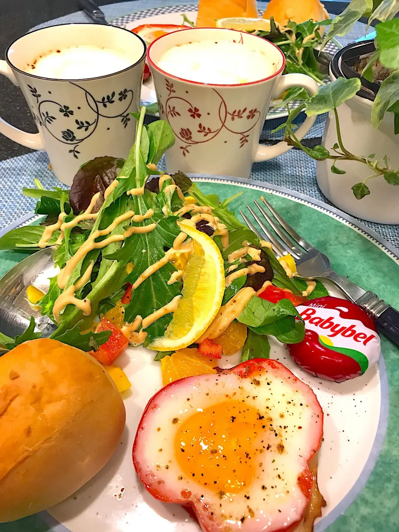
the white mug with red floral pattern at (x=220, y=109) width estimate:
0.097 m
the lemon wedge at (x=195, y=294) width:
0.021 m
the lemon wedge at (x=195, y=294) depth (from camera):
0.301 m
